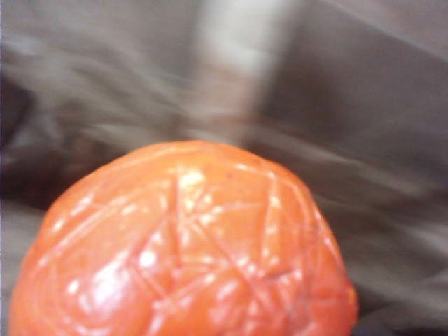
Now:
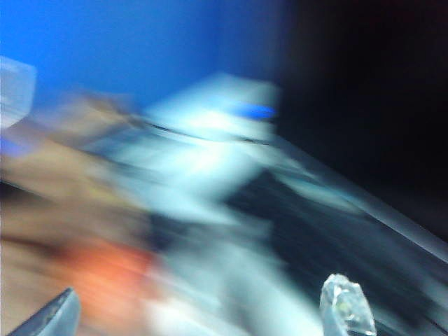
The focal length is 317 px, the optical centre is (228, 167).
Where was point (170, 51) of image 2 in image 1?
out of view
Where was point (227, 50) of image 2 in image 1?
out of view
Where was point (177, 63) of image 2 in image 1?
out of view
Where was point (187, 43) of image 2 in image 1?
out of view
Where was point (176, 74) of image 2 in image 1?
out of view
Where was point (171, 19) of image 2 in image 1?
out of view
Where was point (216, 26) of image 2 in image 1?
out of view
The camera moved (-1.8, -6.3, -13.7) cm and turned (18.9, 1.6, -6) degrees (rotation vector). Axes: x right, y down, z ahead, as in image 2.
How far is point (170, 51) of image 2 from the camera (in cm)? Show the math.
Same point in image 1: out of view, so can't triangulate
Depth by eye ≈ 55.9 cm
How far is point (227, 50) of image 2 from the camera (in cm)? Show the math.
Same point in image 1: out of view, so can't triangulate
Depth by eye ≈ 64.0 cm
